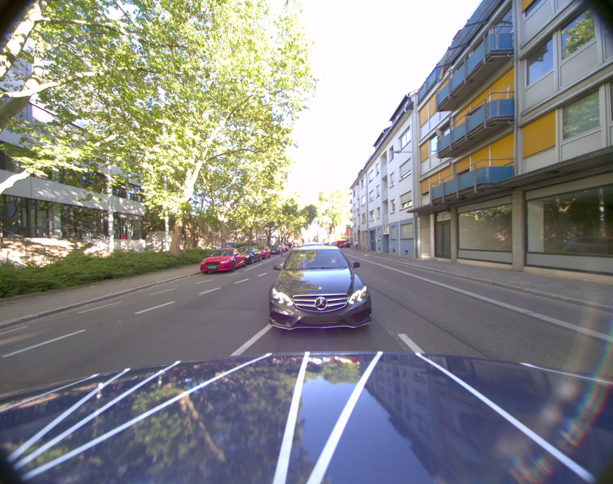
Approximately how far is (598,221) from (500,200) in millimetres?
8731

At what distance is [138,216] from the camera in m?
27.0

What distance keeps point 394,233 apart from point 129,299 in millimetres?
21806

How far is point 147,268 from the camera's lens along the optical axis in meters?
11.6

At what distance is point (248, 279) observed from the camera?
10.4 meters

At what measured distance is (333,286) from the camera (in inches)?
158

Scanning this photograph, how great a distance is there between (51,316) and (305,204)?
48.5 meters

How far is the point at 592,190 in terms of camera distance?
21.9 feet

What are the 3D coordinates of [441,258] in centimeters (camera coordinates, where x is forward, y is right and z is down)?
(1438, 892, 95)

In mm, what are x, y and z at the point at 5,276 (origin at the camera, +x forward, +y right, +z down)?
(6355, -8932, 938)

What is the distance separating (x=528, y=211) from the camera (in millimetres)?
8669

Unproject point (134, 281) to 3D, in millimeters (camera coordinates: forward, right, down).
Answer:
(10314, -8287, 1771)

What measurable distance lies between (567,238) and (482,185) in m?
9.00

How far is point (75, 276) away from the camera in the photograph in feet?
27.1

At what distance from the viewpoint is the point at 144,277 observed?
11.1 meters

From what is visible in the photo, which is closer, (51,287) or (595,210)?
(51,287)

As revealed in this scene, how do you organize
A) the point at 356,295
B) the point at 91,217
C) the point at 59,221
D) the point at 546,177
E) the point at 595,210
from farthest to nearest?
1. the point at 91,217
2. the point at 59,221
3. the point at 595,210
4. the point at 546,177
5. the point at 356,295

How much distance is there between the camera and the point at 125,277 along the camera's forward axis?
10.1 m

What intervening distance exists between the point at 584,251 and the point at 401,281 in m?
13.0

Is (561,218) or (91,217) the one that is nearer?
(561,218)

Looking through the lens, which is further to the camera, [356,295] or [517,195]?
[517,195]

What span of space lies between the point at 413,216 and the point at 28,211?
3094cm

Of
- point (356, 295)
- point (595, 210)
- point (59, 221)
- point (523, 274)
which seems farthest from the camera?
point (59, 221)
